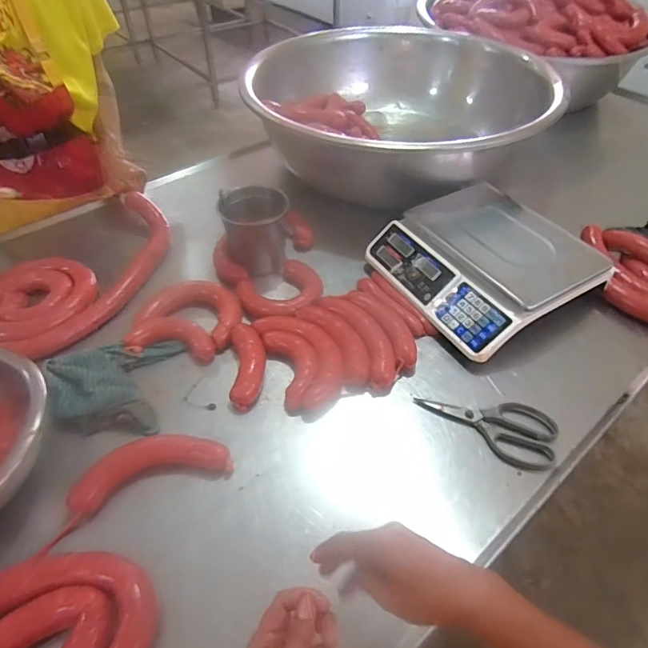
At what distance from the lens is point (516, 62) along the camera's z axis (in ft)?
3.469

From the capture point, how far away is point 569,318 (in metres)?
0.841

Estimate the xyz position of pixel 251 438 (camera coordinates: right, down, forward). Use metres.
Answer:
(-0.108, 0.170, 0.661)

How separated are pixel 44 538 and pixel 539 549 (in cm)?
125.9

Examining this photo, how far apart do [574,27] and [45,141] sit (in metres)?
1.328

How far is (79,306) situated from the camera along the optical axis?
0.824 metres

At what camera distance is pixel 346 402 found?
699 mm

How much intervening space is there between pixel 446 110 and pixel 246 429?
1.044 metres

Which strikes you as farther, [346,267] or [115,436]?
[346,267]

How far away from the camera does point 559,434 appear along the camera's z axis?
25.75 inches

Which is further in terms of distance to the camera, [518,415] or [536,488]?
[518,415]

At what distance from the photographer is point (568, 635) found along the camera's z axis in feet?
1.113

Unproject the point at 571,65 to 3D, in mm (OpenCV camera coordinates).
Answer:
(700, -731, 1253)

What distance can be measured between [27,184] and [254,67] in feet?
1.887

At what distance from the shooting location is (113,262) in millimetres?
1247

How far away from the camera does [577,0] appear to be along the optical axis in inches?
48.27

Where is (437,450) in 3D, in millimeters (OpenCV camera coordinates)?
(167, 187, 653)

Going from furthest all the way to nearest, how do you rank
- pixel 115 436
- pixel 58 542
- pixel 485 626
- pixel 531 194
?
pixel 531 194 → pixel 115 436 → pixel 58 542 → pixel 485 626

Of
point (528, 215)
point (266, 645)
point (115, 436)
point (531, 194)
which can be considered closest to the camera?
point (266, 645)

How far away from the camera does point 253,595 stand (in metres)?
0.521

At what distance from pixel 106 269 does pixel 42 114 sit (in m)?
0.454

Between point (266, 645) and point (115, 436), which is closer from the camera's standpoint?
point (266, 645)

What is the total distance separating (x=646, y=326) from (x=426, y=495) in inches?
21.25
